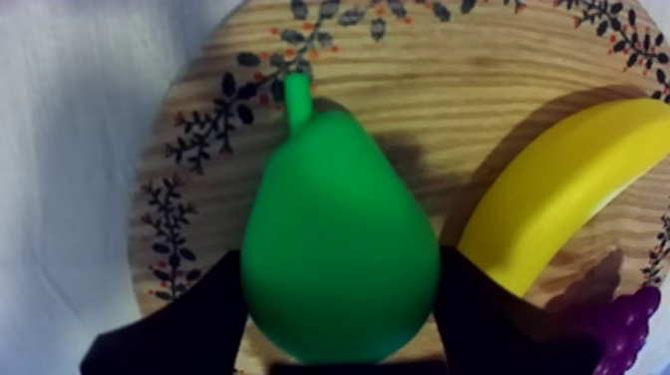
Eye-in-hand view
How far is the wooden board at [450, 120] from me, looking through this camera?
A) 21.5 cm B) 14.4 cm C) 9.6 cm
B)
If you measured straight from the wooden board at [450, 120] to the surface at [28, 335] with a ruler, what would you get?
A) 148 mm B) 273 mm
B)
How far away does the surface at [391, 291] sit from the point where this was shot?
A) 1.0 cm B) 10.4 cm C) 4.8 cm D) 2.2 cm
B)
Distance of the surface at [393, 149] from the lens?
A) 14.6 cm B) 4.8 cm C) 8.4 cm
A)
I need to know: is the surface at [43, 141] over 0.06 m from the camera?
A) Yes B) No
A)
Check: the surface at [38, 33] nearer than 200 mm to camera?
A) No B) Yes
B)
